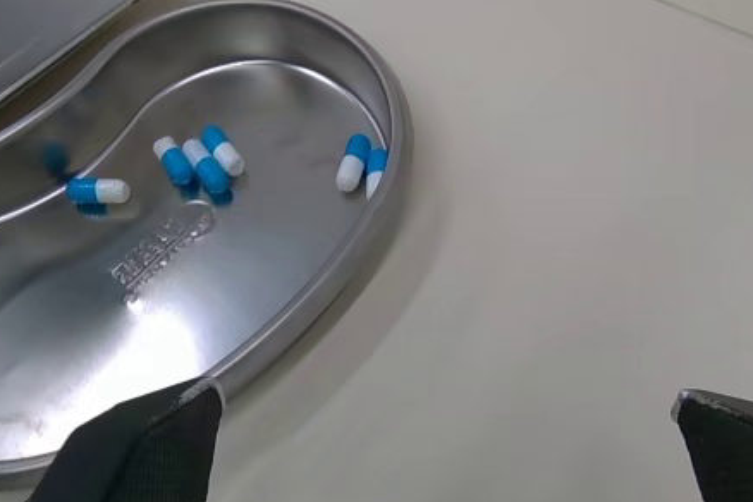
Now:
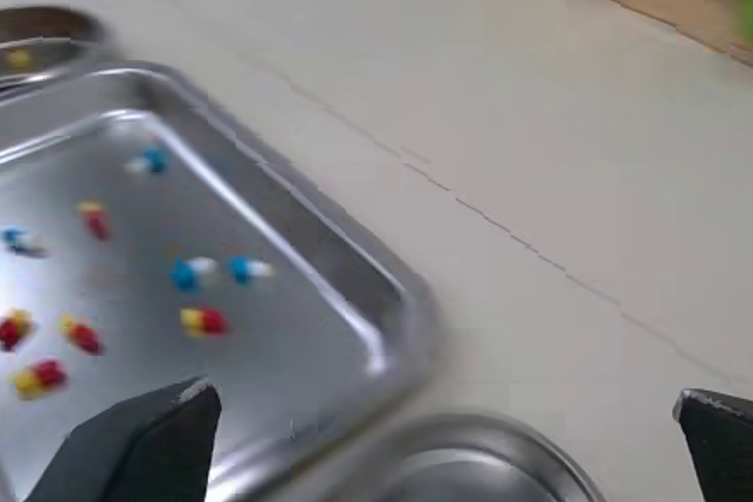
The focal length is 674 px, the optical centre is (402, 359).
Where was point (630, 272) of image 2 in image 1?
out of view
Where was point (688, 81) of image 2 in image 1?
out of view
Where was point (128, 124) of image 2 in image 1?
out of view
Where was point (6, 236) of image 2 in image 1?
out of view
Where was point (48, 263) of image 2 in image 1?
out of view
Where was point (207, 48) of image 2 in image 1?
out of view
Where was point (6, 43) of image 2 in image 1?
out of view
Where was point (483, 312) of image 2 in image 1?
out of view
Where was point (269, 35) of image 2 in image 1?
out of view
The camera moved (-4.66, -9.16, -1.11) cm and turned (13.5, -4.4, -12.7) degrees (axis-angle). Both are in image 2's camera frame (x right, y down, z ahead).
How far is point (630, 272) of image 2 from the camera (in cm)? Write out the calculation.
Same point in image 1: out of view, so can't triangulate
Estimated depth: about 33.1 cm
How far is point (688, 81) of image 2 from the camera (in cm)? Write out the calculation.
Same point in image 1: out of view, so can't triangulate
Estimated depth: about 44.3 cm
